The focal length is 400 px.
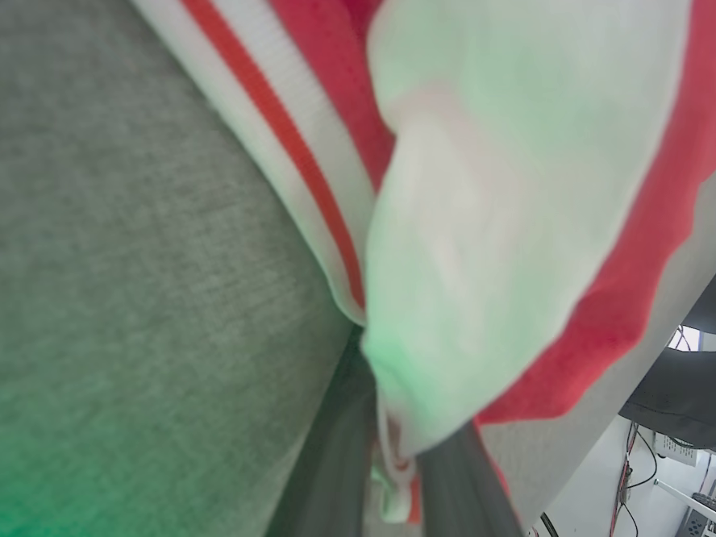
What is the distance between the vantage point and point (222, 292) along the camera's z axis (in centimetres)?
7.0

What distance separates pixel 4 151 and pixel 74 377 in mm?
33

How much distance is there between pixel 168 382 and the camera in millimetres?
70

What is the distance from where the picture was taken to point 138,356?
0.07 meters

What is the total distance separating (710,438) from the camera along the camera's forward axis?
642 mm

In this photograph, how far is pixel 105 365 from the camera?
0.212 feet

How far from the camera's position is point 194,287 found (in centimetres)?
6.9

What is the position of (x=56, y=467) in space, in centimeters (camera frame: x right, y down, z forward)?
(-4.6, 3.1, 6.5)

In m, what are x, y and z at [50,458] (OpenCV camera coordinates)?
(-0.047, 0.029, 0.064)

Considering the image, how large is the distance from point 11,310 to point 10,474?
0.083 ft

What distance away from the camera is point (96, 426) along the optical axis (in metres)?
0.07

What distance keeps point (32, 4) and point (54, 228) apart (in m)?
0.03

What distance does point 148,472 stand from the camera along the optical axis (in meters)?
0.07

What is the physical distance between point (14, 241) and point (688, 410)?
0.91m

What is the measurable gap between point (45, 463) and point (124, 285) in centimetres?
3.0

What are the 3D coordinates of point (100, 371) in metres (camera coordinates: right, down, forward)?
(-0.039, 0.016, 0.064)

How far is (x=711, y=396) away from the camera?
2.091ft
